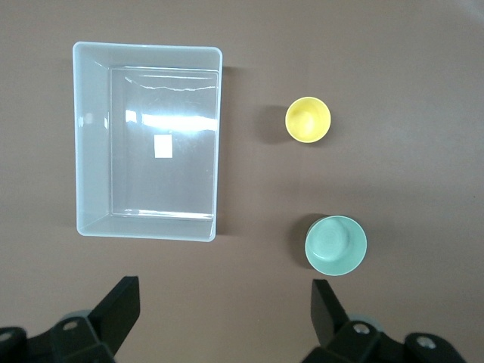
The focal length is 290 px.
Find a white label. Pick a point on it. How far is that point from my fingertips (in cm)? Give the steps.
Where the fingertips would meet: pixel (226, 295), depth ≈ 16.4 cm
White label: pixel (163, 144), depth ≈ 58.2 cm
Ahead = object depth - fingertip depth = 58.2 - 16.4 = 41.8 cm
Right of the fingertips ≈ -15.0 cm
Down from the fingertips ≈ -14.3 cm
Total distance = √(ahead² + right² + down²) = √(41.8² + (-15.0)² + (-14.3)²) = 46.7 cm
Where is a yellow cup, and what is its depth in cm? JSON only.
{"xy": [308, 116], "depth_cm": 56.9}
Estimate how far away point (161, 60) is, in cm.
52.3
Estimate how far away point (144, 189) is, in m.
0.593
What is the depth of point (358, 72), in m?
0.564
